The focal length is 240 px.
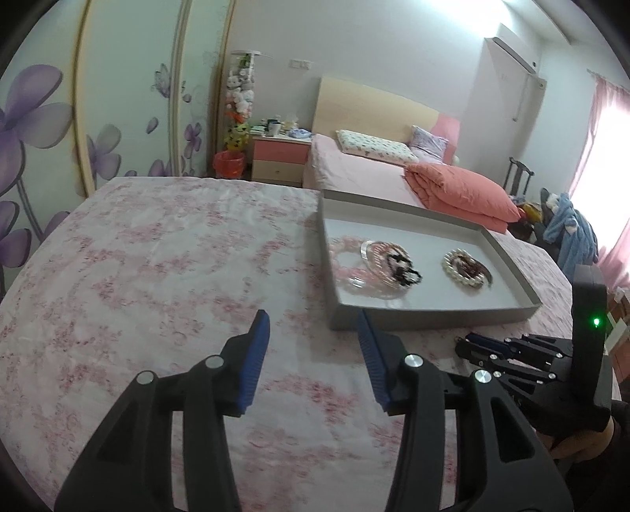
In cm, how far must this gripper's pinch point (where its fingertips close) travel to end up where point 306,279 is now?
11.2

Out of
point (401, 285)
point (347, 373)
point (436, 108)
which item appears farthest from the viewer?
point (436, 108)

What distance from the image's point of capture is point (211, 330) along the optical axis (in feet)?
0.576

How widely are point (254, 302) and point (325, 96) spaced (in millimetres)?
2086

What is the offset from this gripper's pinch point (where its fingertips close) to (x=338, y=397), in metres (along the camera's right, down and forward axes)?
(0.018, 0.067, 0.023)

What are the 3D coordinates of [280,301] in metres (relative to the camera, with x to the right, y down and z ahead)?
(-0.030, 0.040, 0.214)

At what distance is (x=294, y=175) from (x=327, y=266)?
5.994 ft

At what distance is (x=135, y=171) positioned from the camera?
86.1 centimetres

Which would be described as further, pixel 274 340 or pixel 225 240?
pixel 225 240

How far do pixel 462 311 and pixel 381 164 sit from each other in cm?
168.3

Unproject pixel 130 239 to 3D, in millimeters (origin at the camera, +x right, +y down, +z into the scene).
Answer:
(-223, -21, 231)

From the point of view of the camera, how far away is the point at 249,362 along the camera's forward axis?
0.079 meters

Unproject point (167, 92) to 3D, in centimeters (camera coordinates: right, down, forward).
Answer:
(-80.4, -89.9, 91.0)

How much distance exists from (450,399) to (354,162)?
1670 mm

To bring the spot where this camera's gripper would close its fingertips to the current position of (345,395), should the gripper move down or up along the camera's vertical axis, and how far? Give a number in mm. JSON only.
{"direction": "down", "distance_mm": 67}

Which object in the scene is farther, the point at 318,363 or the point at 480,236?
the point at 480,236

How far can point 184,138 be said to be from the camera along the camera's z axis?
127.6 cm

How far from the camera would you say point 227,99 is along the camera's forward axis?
157.4cm

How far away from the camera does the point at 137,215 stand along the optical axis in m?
0.268

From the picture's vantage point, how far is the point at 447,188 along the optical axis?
1.088 metres

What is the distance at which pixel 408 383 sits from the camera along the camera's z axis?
0.224 ft

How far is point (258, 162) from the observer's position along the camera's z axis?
5.979ft

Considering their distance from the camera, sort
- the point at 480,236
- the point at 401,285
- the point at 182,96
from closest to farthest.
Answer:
the point at 401,285
the point at 480,236
the point at 182,96

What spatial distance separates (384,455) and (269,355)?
0.378 feet

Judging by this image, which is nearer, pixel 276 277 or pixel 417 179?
pixel 276 277

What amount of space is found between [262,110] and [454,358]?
7.303ft

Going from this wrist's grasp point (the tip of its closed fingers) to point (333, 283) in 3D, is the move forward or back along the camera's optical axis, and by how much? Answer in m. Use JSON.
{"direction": "forward", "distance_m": 0.067}
